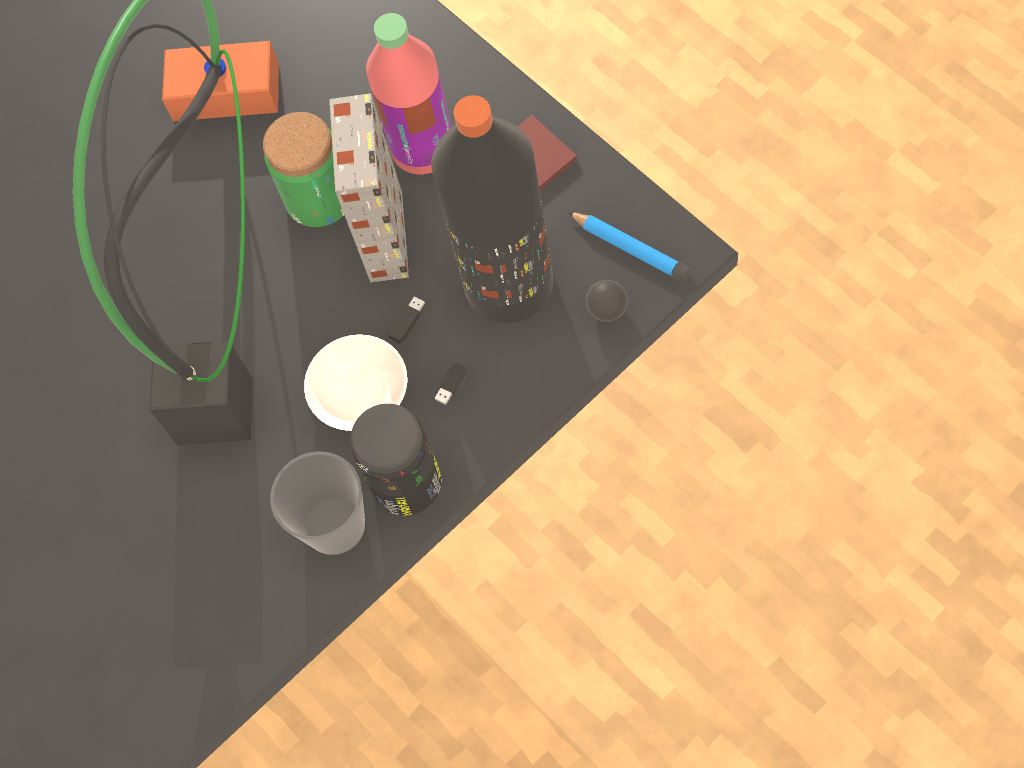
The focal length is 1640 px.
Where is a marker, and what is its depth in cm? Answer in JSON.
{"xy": [633, 246], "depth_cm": 159.8}
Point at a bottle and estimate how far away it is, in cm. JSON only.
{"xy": [407, 94], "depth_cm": 153.6}
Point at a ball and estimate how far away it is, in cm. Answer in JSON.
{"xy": [606, 300], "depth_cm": 155.3}
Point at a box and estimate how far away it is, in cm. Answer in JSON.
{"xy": [368, 187], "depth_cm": 145.9}
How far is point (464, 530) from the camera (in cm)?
221.2
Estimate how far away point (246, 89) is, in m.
1.68
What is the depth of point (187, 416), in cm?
151.1
